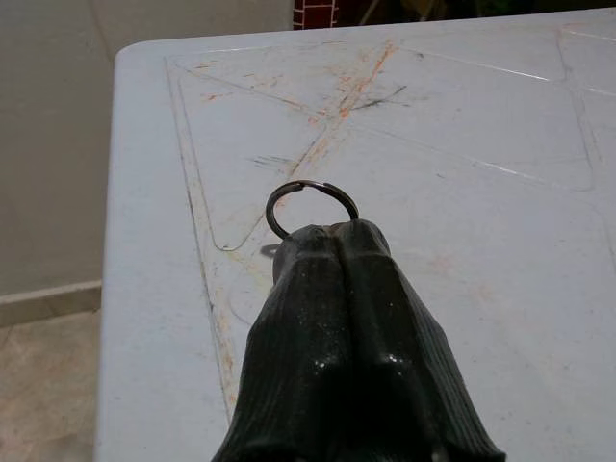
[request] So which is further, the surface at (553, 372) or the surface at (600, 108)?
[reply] The surface at (600, 108)
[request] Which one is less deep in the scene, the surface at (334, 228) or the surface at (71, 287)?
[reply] The surface at (334, 228)
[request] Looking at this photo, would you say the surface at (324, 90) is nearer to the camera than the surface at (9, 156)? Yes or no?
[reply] Yes
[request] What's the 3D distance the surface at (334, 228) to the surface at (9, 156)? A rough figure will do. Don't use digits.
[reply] Seventy-six centimetres
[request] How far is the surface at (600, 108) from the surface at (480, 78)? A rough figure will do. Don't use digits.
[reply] Six centimetres
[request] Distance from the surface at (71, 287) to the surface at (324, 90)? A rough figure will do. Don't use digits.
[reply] Ninety centimetres
